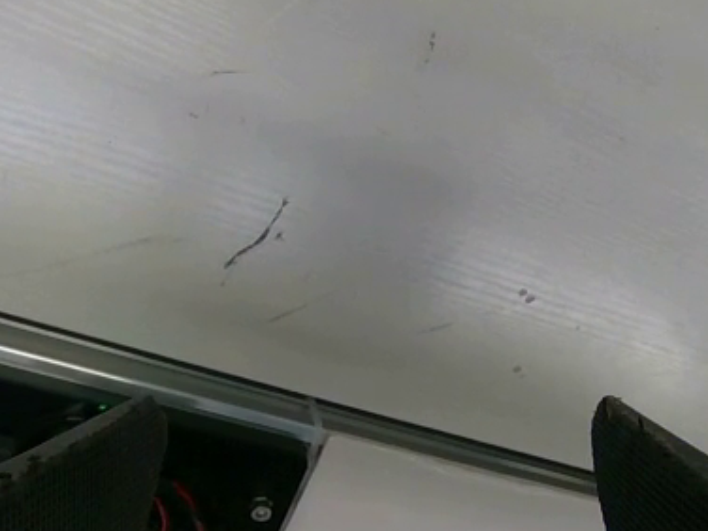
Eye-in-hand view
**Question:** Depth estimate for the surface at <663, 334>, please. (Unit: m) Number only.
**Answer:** 0.351

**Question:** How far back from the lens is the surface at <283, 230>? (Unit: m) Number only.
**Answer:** 0.316

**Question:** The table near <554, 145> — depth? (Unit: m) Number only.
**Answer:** 0.307

